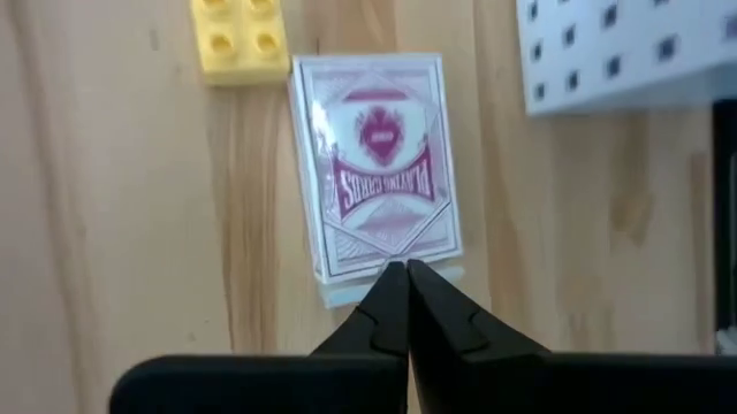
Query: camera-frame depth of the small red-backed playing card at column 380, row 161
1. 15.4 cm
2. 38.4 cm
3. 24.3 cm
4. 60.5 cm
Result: 1.
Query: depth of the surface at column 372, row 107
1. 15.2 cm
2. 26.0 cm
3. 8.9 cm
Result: 1.
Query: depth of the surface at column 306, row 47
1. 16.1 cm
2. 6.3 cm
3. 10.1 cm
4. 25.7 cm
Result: 1.
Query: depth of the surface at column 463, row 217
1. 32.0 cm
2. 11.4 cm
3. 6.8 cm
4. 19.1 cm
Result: 4.
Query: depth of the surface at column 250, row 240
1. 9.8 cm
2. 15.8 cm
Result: 2.
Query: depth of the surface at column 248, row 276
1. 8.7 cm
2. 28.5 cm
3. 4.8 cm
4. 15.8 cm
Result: 4.
